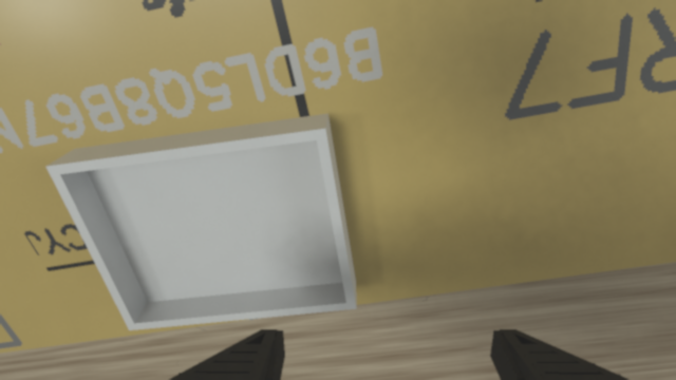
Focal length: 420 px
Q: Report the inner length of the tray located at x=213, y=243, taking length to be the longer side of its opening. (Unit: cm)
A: 9.5
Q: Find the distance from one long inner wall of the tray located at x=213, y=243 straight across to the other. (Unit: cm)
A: 7.3
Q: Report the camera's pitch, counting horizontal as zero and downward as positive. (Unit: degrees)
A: 63
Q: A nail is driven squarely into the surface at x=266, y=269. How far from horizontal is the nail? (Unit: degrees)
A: 90
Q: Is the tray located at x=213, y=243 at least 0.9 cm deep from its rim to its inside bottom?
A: yes
